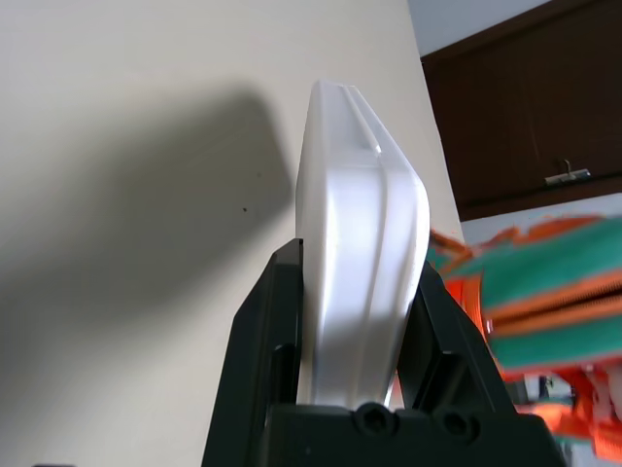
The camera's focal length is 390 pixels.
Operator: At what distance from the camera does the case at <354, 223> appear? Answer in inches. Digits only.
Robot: 3
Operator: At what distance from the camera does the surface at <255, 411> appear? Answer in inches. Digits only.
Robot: 3
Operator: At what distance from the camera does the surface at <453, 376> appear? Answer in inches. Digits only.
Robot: 3
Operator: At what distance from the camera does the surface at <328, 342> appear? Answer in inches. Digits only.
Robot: 4
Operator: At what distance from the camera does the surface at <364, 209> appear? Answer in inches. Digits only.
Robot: 3
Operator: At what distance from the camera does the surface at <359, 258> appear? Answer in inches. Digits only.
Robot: 3
